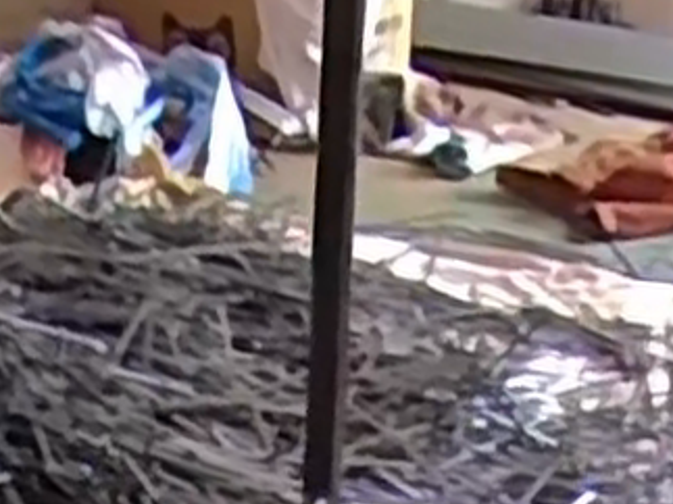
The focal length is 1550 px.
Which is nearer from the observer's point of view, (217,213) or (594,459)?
(594,459)

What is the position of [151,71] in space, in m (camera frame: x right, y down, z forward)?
(-0.176, -0.172, 1.500)

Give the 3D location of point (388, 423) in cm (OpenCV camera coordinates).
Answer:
(3.0, 9.9, 88.8)

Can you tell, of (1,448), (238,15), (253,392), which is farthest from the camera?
(238,15)

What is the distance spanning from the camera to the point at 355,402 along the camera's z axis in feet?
2.880

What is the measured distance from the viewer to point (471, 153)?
1.520 meters

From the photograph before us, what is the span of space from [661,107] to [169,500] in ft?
3.529

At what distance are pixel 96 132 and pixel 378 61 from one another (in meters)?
0.442

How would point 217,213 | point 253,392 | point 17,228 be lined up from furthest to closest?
1. point 217,213
2. point 17,228
3. point 253,392

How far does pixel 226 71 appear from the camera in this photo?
1.518 metres

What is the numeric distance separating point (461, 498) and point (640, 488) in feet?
0.341

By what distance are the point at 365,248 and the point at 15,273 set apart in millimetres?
370

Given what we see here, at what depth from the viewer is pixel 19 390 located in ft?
2.544

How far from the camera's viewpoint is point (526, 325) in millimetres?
1093

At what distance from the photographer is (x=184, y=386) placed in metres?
0.856

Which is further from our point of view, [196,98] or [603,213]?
[196,98]

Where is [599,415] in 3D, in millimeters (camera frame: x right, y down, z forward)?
(168, 105, 979)

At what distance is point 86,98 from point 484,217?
1.212 feet

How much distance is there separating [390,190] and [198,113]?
0.729 ft

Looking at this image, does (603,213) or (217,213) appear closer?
(217,213)

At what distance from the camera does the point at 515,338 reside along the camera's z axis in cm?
107.5

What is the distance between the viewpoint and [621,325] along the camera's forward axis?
1.097m

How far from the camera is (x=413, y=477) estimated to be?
0.853 meters
